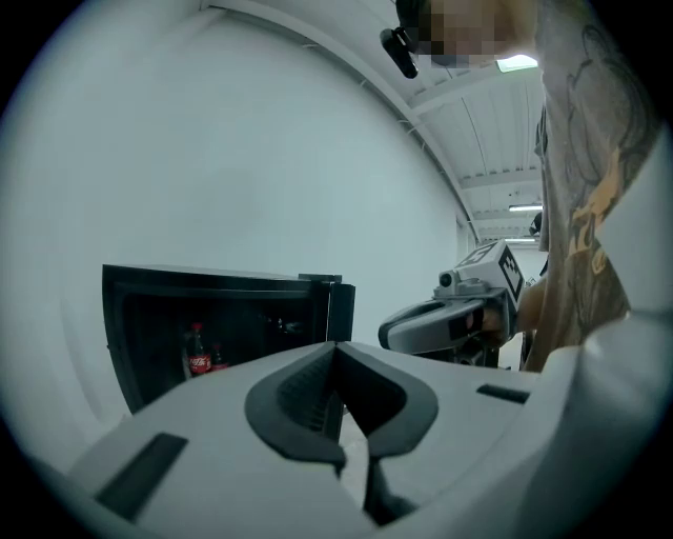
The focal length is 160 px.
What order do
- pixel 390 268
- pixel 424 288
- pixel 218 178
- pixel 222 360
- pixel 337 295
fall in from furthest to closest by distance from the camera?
pixel 424 288
pixel 390 268
pixel 218 178
pixel 222 360
pixel 337 295

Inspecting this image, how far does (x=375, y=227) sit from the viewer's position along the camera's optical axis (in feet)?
3.32

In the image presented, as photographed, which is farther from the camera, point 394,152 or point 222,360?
point 394,152

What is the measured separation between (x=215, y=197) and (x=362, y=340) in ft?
3.48

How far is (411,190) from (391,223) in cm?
55.4

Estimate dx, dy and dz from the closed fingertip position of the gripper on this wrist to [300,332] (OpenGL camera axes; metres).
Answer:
(-0.086, -0.081, -0.207)

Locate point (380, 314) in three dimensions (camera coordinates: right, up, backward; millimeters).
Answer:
(301, -321, -1073)

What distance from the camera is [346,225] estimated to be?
2.782ft

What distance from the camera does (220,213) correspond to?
1.541 ft

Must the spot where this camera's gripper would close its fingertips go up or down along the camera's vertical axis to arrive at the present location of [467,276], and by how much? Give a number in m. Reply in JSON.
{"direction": "up", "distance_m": 0.044}

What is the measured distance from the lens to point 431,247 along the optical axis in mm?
1656

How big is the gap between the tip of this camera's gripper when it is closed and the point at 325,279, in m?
0.19

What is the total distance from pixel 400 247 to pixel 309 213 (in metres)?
0.81

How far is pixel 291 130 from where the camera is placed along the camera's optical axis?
24.12 inches

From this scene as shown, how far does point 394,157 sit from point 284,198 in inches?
44.44

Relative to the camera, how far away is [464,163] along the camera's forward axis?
185.6cm

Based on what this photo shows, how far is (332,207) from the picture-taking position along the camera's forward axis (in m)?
0.79

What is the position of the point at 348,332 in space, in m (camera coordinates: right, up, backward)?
(0.022, -0.124, -0.296)

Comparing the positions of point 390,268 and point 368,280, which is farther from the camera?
point 390,268

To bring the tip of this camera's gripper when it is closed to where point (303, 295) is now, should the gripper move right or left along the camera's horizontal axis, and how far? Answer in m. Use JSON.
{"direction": "left", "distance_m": 0.071}

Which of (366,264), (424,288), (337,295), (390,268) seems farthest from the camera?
(424,288)

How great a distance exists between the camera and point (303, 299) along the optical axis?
0.995 feet

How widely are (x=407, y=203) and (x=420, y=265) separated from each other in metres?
0.61

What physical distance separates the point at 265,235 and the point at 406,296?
1.20 meters

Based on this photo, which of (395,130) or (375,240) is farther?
(395,130)

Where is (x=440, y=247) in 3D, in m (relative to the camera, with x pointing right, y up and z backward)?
(1.334, 0.270, -1.845)

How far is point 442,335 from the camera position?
0.13 meters
